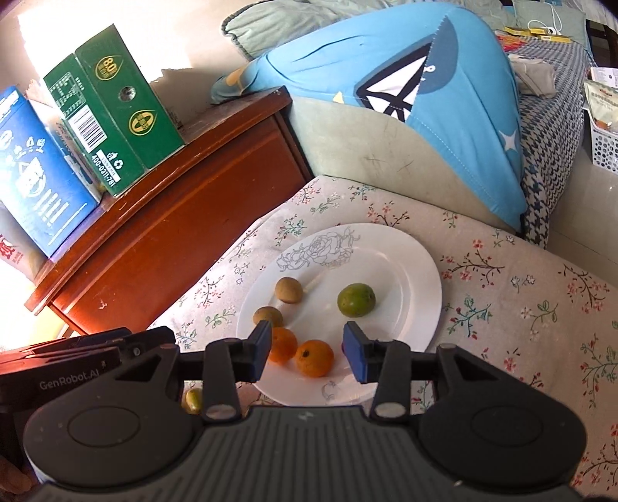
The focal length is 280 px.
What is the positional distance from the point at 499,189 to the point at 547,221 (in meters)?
0.140

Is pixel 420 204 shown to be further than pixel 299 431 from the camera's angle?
Yes

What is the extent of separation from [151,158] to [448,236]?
341mm

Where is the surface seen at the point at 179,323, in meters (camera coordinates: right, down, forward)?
(-0.170, 0.086, 0.356)

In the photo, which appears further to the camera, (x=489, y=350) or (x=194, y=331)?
(x=194, y=331)

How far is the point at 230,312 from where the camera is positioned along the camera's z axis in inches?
13.13

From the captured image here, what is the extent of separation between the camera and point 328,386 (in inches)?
8.26

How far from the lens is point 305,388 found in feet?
0.710

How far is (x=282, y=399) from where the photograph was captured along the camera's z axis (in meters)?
0.214

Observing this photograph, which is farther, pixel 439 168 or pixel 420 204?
pixel 420 204

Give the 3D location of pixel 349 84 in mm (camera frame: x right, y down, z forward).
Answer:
(48, -186, 263)

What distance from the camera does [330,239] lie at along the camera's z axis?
0.325m

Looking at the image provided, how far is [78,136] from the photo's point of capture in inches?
9.21

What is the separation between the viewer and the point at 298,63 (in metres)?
0.296

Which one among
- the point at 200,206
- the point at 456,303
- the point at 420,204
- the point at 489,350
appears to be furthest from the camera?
the point at 200,206

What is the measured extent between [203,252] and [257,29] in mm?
493

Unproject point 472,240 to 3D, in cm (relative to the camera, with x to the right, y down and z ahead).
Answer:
(16.0, -1.8, 24.1)

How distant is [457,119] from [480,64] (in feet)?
0.181

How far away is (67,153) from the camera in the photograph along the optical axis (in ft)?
1.065

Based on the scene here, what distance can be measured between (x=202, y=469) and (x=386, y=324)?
0.697ft

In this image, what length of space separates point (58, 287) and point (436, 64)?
0.486m

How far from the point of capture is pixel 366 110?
10.81 inches

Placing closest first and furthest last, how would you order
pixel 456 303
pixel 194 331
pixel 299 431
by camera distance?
1. pixel 299 431
2. pixel 456 303
3. pixel 194 331
